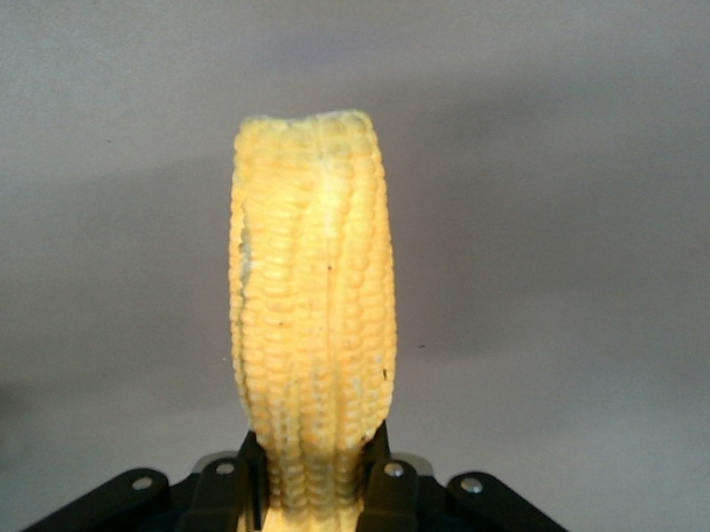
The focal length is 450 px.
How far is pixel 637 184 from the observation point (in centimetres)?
27.3

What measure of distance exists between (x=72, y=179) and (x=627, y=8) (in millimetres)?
308

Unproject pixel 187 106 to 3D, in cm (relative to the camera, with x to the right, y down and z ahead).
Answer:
(-8.8, -8.3, 23.6)

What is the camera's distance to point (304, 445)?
0.124m

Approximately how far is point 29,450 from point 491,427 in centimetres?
33.9

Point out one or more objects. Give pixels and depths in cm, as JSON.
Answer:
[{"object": "corn", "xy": [314, 303], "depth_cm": 11.7}]

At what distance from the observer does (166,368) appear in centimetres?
30.0

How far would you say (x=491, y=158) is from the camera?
0.851ft

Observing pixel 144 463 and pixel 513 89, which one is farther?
pixel 144 463

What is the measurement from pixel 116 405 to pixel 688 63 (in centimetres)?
40.9

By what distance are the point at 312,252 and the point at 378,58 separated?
16.0 centimetres

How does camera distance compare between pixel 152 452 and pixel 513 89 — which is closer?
pixel 513 89

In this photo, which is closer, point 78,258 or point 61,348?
point 78,258

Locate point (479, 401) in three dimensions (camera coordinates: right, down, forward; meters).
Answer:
(0.092, 0.100, 0.332)

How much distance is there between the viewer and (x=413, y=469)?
117 millimetres

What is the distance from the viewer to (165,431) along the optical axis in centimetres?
32.1

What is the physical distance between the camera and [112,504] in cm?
10.1

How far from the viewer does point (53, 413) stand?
308 mm
